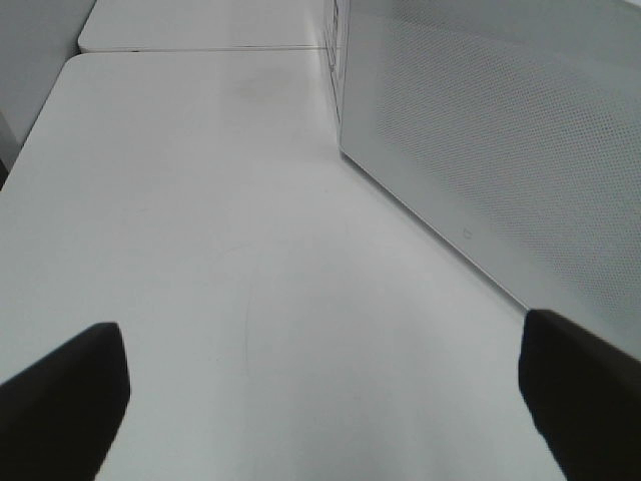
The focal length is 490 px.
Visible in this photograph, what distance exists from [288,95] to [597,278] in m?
0.415

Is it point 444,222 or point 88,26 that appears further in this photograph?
point 88,26

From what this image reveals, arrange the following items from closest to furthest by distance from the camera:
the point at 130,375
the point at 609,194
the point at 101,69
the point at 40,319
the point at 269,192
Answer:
1. the point at 609,194
2. the point at 130,375
3. the point at 40,319
4. the point at 269,192
5. the point at 101,69

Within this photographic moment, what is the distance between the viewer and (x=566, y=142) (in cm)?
31.3

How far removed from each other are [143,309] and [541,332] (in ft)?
1.197

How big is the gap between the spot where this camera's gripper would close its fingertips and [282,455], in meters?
0.253

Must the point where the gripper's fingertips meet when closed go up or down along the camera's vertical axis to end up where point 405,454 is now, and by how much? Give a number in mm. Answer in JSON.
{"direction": "down", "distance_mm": 129}

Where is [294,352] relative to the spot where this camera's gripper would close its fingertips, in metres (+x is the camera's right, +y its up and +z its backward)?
(-0.019, -0.073, -0.268)

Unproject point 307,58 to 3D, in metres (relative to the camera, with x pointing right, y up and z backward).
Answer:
(-0.015, 0.221, -0.684)

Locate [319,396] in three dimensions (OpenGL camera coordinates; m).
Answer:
(0.001, -0.131, -0.366)

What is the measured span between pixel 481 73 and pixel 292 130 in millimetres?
273

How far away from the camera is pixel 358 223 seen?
48.1 centimetres

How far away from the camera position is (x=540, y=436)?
0.349 m

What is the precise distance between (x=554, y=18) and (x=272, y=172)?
312 mm

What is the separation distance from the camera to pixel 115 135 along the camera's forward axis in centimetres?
56.7

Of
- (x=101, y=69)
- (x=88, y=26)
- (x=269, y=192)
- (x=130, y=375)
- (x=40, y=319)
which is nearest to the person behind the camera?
(x=130, y=375)

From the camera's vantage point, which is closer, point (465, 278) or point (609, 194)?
point (609, 194)

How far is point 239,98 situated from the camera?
0.619m

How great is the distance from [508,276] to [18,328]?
0.402 metres

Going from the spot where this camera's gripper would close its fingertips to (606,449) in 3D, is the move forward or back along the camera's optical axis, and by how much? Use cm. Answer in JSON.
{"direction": "back", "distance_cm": 3.1}

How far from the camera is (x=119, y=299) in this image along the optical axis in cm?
42.0

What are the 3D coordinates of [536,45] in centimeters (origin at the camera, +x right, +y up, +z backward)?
(13.2, 10.5, -30.2)

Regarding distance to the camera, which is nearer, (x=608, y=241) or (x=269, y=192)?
(x=608, y=241)

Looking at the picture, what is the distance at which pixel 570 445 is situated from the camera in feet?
0.331

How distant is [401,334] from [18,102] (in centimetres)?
48.0

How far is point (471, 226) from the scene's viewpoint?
0.423m

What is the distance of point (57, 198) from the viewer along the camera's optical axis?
0.499 m
